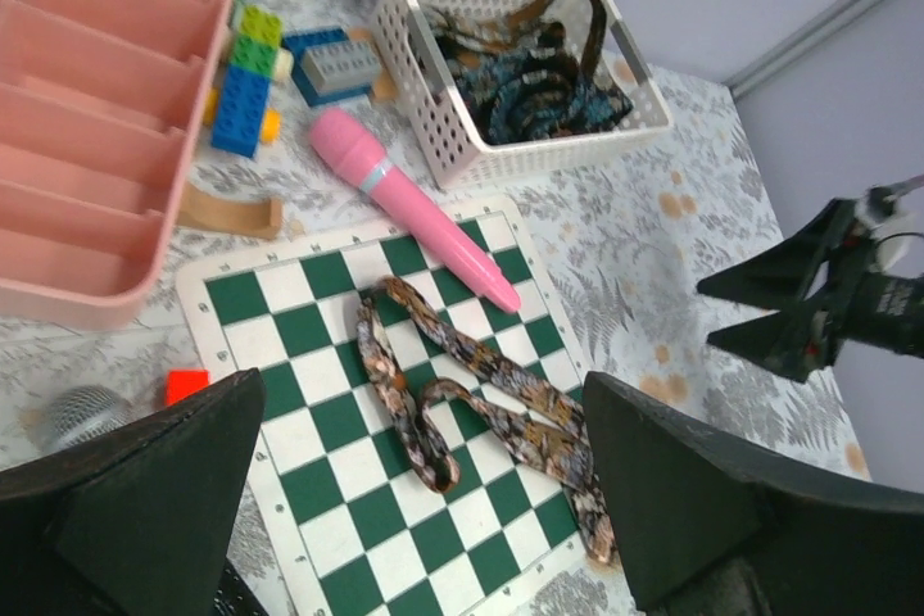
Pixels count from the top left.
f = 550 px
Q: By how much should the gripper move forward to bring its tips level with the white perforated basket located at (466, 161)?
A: Approximately 324 mm
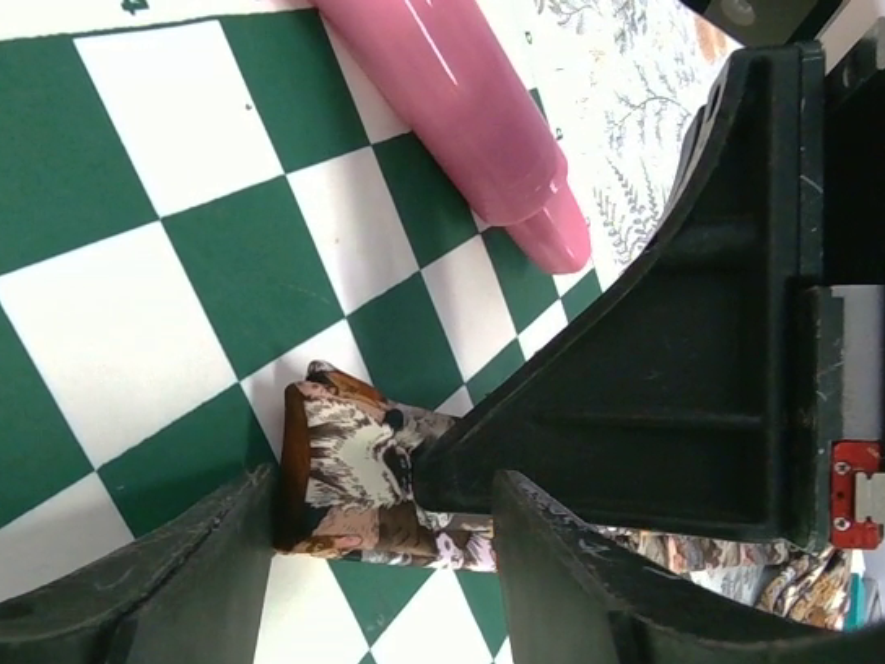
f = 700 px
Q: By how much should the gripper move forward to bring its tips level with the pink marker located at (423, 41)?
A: Approximately 101 mm
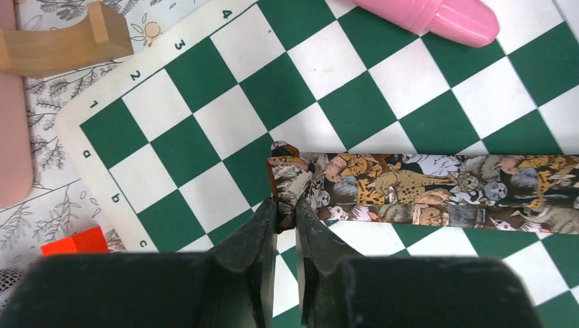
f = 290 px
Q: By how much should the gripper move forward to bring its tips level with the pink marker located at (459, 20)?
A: Approximately 79 mm
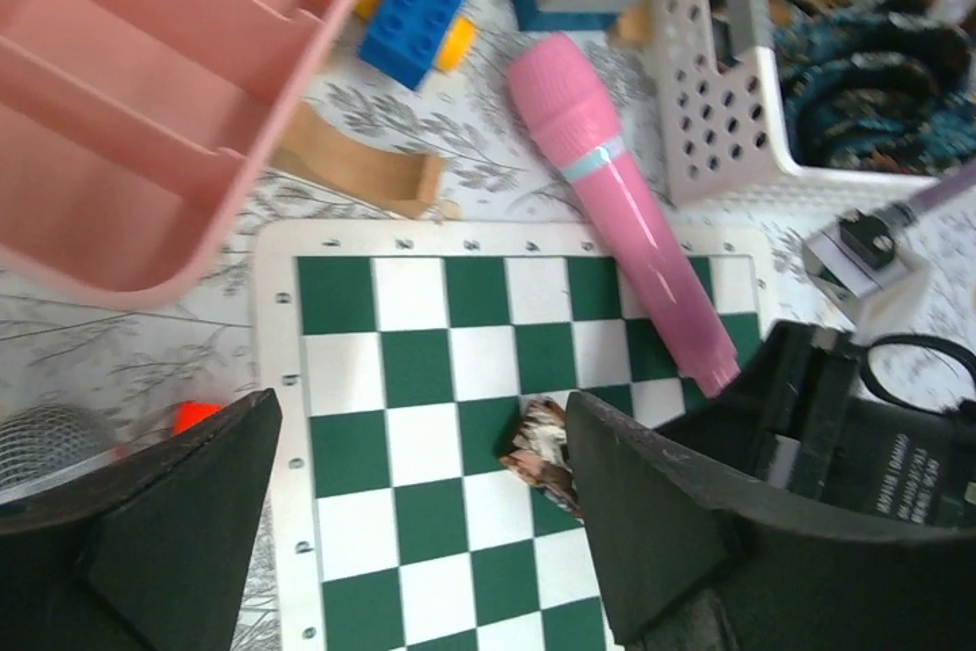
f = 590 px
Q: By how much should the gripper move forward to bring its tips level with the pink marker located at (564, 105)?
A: Approximately 193 mm
